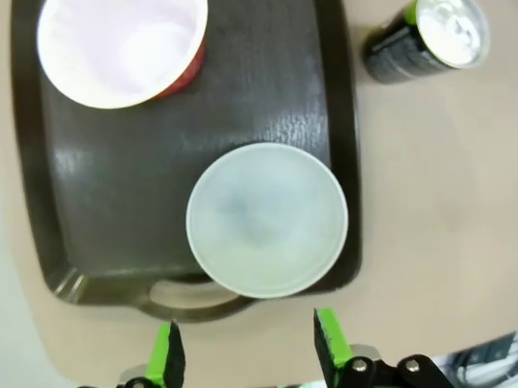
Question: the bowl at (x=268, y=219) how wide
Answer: 4.5 inches

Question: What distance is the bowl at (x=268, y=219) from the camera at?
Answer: 11.4 inches

